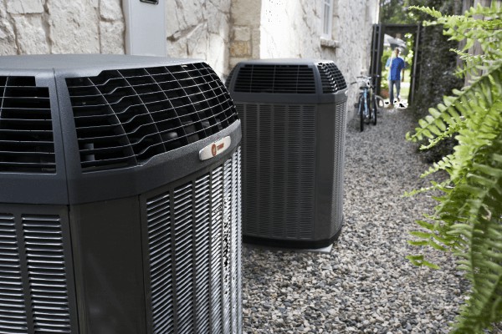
Q1. Can you measure the brand logo badge at x=215, y=149 to point x=328, y=207? Round it.
A1. They're about 2.0 m apart.

Q2. Quick check: how far is point x=185, y=111 from the grille top of unit at x=286, y=77? Round it.
A2. That's roughly 1.8 m.

Q3. How long would a straight line from point x=210, y=196 to point x=65, y=178 be? Round it.
A3. ~0.6 m

Q4. what is distance of the grille top of unit at x=286, y=77 to the camera
Round it.
A4. Its depth is about 4.5 m.

Q5. depth from camera for the brand logo badge
Round it.
A5. Close to 2.8 m.

Q6. Please tell me the depth of point x=65, y=178 as seen from the camera. Round it.
A6. About 2.5 m.

Q7. ok so point x=328, y=207 and point x=185, y=111, which one is further away from the camera in this shot
A7. Farther: point x=328, y=207

